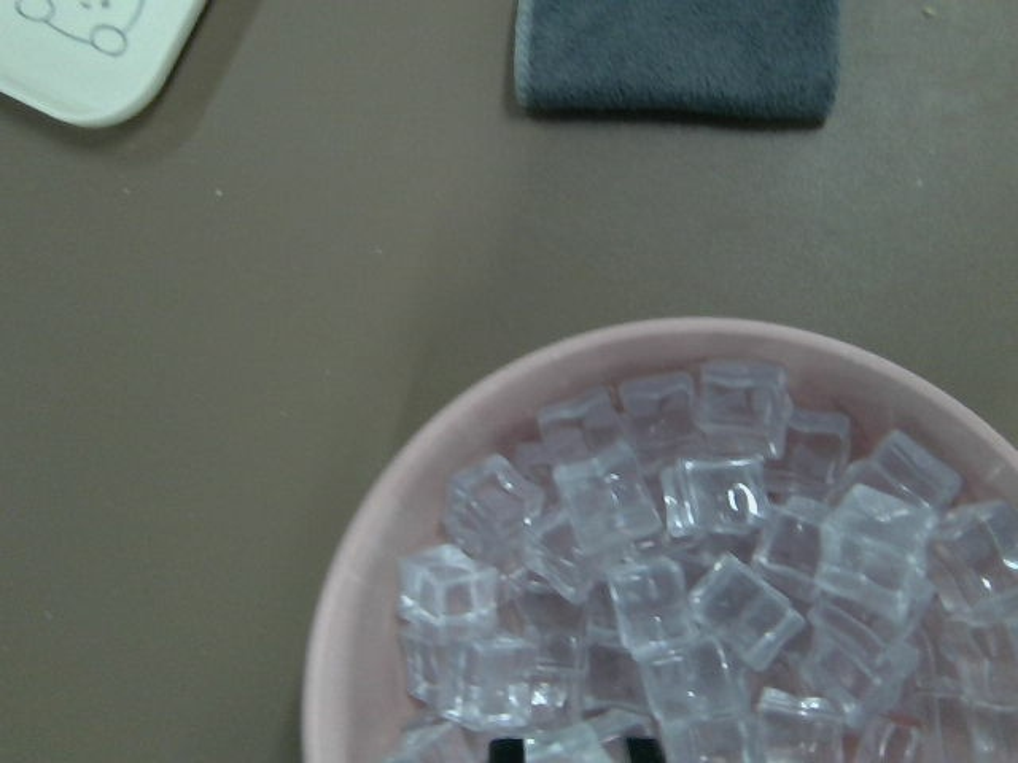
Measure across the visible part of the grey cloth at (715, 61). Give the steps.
True size ≈ 12.0 cm
Edge pixels: (516, 61), (837, 61)
Apparent size = 837 - 516 = 321 px
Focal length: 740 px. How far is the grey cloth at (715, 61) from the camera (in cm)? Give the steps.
Depth = focal length * true size / apparent size = 740 * 12.0 / 321 = 27.7 cm
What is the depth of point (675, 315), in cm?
28.4
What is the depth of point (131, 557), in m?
0.30
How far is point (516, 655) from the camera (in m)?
0.23
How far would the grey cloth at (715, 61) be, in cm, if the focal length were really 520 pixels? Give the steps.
Depth = focal length * true size / apparent size = 520 * 12.0 / 321 = 19.4 cm
